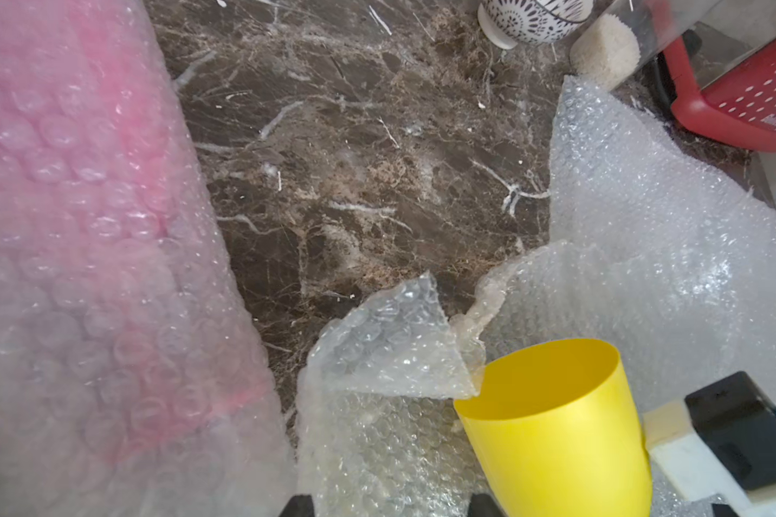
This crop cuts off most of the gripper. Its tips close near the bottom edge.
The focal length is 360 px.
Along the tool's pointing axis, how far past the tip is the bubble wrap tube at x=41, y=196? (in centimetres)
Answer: Roughly 4.3 centimeters
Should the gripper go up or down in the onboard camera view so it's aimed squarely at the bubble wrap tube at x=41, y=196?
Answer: Up
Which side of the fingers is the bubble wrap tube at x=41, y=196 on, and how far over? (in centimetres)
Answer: Left by 9.8 centimeters
